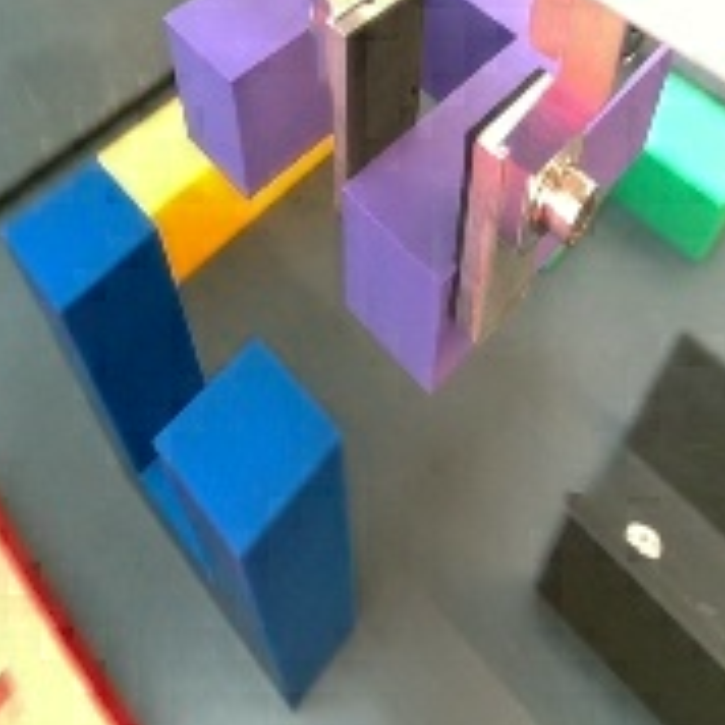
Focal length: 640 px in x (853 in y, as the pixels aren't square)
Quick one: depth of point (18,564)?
about 19.0 cm
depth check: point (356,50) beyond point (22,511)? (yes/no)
no
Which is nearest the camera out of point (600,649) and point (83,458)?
point (600,649)
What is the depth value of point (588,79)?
about 11.3 cm
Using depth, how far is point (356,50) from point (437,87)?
about 8.4 cm
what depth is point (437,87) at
about 22.0 cm
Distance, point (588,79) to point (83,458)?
about 21.8 cm
